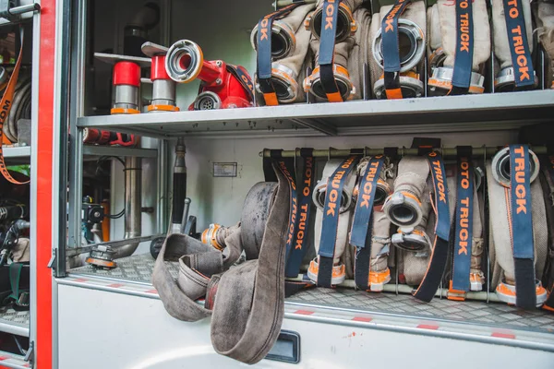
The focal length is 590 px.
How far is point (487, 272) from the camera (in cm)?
165.7
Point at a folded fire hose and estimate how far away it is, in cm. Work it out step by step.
Position in the image: (234, 283)
Edges: (213, 346), (282, 165)
Apparent size = sqrt((282 - 213)^2 + (346 - 165)^2) = 194 px
Physical size ≈ 52.8 cm
Distance from the camera = focal length * physical size / apparent size = 590 * 52.8 / 194 = 160.6 cm
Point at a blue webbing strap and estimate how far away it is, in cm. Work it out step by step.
Position in the image: (523, 226)
Edges: (517, 145), (526, 307)
Apparent size = sqrt((526 - 517)^2 + (307 - 145)^2) = 162 px
Physical size ≈ 40.9 cm
Distance from the camera = focal length * physical size / apparent size = 590 * 40.9 / 162 = 149.0 cm
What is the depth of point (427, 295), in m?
1.585
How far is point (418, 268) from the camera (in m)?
1.649
